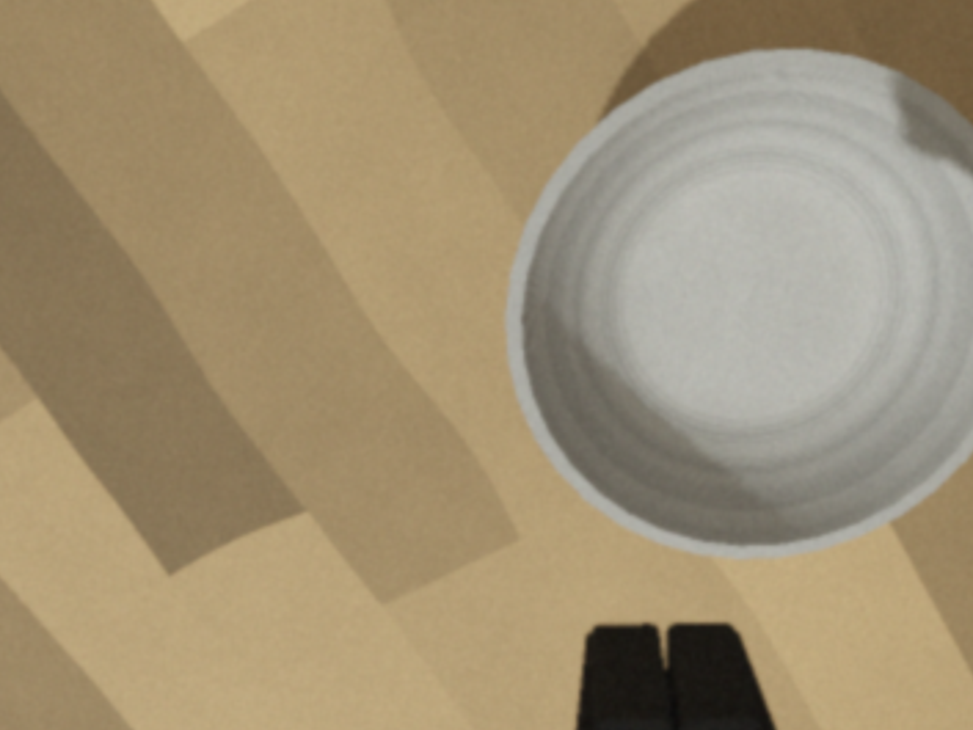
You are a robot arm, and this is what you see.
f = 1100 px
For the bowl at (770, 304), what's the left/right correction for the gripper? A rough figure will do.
Right 1 in

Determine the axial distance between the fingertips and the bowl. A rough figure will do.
Roughly 4 in

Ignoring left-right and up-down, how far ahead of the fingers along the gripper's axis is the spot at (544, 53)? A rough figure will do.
Roughly 4 in

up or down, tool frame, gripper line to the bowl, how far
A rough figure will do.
Up 1 in

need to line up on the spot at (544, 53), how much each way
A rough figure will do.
Left 1 in and up 3 in

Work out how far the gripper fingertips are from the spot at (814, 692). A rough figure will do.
Roughly 6 in

